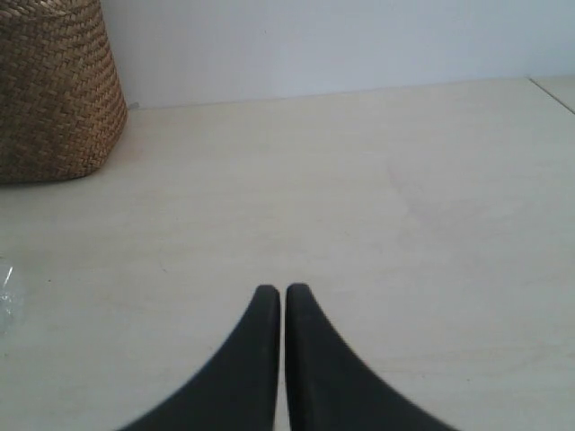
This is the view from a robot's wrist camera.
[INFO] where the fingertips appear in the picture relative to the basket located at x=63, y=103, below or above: Below.
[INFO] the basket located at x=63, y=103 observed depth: 46.9 cm.
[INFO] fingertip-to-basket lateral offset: Left 22.9 cm.
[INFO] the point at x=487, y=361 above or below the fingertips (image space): Below.
